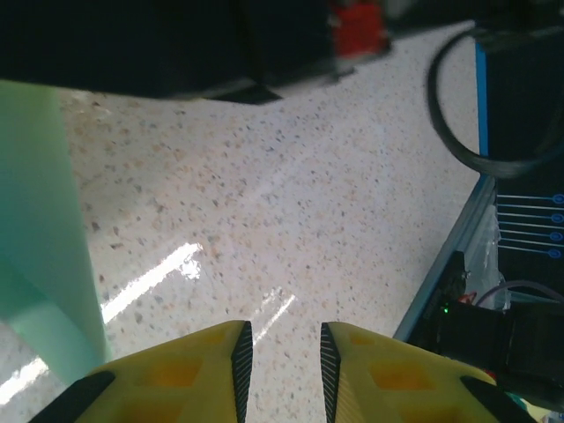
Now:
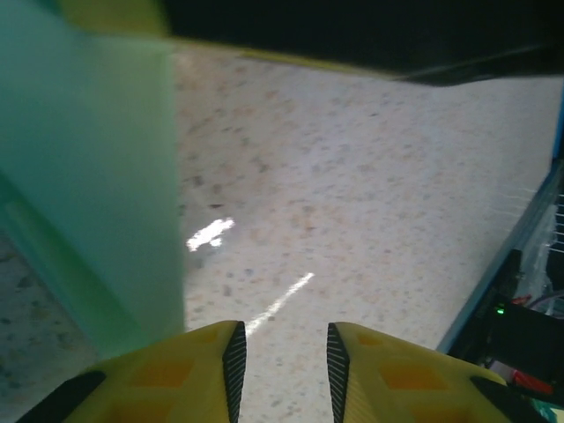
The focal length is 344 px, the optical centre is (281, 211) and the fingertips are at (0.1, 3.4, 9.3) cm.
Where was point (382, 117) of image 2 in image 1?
[279, 151]
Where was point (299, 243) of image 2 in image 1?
[207, 269]
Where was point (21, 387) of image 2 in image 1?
out of view
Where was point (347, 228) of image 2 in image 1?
[258, 251]
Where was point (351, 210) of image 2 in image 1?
[259, 234]
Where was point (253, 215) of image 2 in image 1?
[156, 250]
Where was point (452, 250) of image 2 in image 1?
[383, 259]
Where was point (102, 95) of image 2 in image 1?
out of view
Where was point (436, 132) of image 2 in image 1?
[341, 156]
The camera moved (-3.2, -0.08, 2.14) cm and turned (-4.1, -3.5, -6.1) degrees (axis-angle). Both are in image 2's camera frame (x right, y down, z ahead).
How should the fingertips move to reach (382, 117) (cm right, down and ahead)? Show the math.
Same point in image 1: (279, 151)
Lens distortion: small
Without the rotation = (279, 151) rotated by (4.1, 3.5, 6.1) degrees = (308, 126)
Disparity in x = 308 - 382 = -74 px
Pixels from centre = 308 - 281 = 27 px
Depth = (focal length × move right - pixels from centre × move ahead) / disparity = (344 × (-3.2) - 27 × 2.14) / (-74) = (-1100.8 - 57.78) / (-74) = -1158.58 / (-74) = 15.7 cm
Right of the camera = (x - centre x) × depth / focal length = (382 - 281) × 15.7 / 344 = 4.6 cm
Down from the camera = (y - centre y) × depth / focal length = (117 - 211) × 15.7 / 344 = -4.3 cm
From the fingertips = (right, down, depth) - fingertips = (4.6, -4.3, 15.7) - (0.1, 3.4, 9.3) = (4.5, -7.7, 6.4) cm
Between the fingers? no
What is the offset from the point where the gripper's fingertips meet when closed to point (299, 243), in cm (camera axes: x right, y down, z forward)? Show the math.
Same point in image 1: (207, 269)
Lens distortion: small
Without the rotation = (207, 269) rotated by (4.1, 3.5, 6.1) degrees = (225, 237)
Disparity in x = 225 - 299 = -74 px
Pixels from centre = 225 - 281 = -56 px
Depth = (focal length × move right - pixels from centre × move ahead) / disparity = (344 × (-3.2) - (-56) × 2.14) / (-74) = (-1100.8 - (-119.84)) / (-74) = -980.96 / (-74) = 13.3 cm
Right of the camera = (x - centre x) × depth / focal length = (299 - 281) × 13.3 / 344 = 0.7 cm
Down from the camera = (y - centre y) × depth / focal length = (243 - 211) × 13.3 / 344 = 1.2 cm
From the fingertips = (right, down, depth) - fingertips = (0.7, 1.2, 13.3) - (0.1, 3.4, 9.3) = (0.6, -2.2, 4.0) cm
Between the fingers? no
